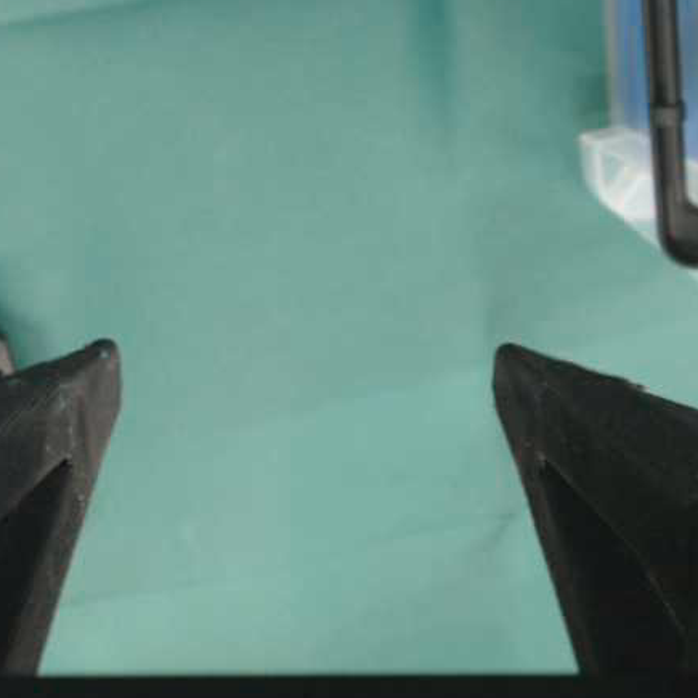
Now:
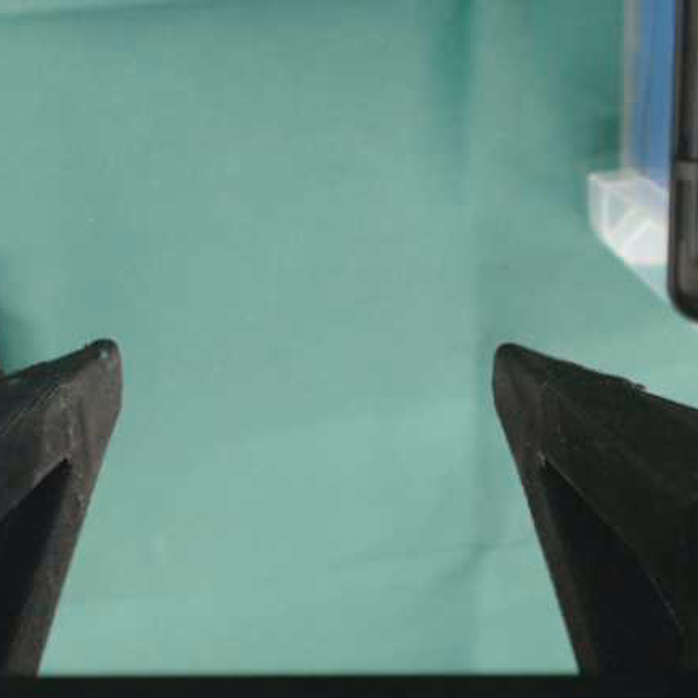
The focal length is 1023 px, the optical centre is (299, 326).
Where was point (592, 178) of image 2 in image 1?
[583, 138]
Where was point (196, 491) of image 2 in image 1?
[218, 481]
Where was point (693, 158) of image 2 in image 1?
[671, 103]
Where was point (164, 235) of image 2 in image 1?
[163, 229]
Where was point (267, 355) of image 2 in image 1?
[275, 341]
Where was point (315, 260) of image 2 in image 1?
[314, 243]
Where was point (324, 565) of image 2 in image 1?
[352, 547]
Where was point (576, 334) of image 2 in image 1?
[583, 297]
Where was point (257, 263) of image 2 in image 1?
[257, 251]
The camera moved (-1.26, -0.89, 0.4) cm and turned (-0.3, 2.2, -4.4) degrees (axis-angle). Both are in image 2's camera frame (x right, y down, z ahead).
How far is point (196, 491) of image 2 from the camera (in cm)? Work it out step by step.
Same point in image 1: (218, 481)
Lens distortion: small
With the camera's turn undone = (218, 481) rotated by (0.3, -2.2, 4.4) degrees = (167, 468)
Shift in x = 167 - 196 = -29 px
Pixels from centre = 167 - 299 = -132 px
Depth = (focal length × move right - pixels from centre × move ahead) / shift = (1023 × (-1.26) - (-132) × 0.4) / (-29) = (-1288.98 - (-52.8)) / (-29) = -1236.18 / (-29) = 42.6 cm
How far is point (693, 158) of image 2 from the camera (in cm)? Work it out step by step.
Same point in image 1: (671, 103)
Lens distortion: small
With the camera's turn undone = (671, 103) rotated by (0.3, -2.2, 4.4) degrees = (643, 128)
Shift in x = 643 - 693 = -50 px
Pixels from centre = 643 - 299 = 344 px
Depth = (focal length × move right - pixels from centre × move ahead) / shift = (1023 × (-1.26) - 344 × 0.4) / (-50) = (-1288.98 - 137.6) / (-50) = -1426.58 / (-50) = 28.5 cm
